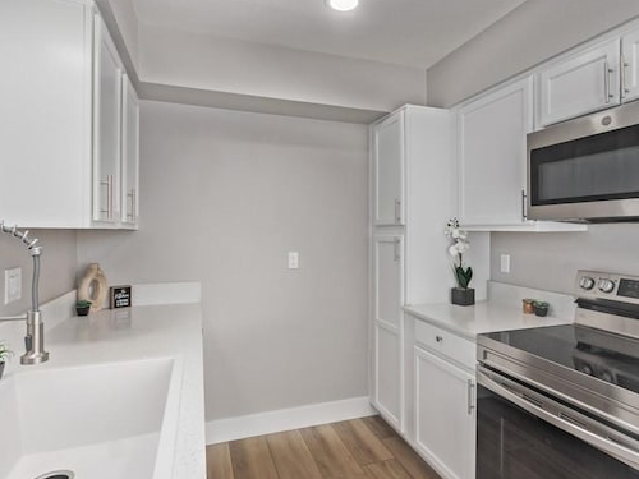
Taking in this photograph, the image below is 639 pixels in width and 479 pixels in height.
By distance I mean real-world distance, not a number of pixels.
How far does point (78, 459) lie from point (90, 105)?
1060 millimetres

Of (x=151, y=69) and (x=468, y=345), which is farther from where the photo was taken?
(x=151, y=69)

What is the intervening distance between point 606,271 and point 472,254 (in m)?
0.81

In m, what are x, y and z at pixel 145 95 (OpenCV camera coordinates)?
(-1.00, -0.83, 2.45)

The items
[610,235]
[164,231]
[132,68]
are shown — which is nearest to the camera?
[610,235]

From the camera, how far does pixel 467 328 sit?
1.83 m

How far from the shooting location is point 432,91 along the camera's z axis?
2741 mm

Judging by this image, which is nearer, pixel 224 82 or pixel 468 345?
pixel 468 345

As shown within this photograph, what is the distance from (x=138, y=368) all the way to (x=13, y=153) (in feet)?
2.50

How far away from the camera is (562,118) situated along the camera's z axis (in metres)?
1.71

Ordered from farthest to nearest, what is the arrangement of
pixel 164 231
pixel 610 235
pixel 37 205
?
1. pixel 164 231
2. pixel 610 235
3. pixel 37 205

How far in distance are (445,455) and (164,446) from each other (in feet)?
5.38

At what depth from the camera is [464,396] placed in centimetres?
184

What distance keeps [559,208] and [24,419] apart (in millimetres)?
1974

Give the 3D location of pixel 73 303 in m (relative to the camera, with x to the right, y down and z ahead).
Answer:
(-1.28, 0.33, 2.22)

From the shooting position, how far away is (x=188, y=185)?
2.62m

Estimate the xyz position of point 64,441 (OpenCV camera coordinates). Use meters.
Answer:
(-0.73, 0.58, 1.22)

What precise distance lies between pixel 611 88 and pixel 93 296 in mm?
2612

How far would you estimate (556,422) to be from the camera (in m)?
1.33

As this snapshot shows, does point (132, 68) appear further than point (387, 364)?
No

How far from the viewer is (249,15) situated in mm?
2148

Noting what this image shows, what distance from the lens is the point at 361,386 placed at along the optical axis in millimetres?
2958

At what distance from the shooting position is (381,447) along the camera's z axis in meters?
2.50
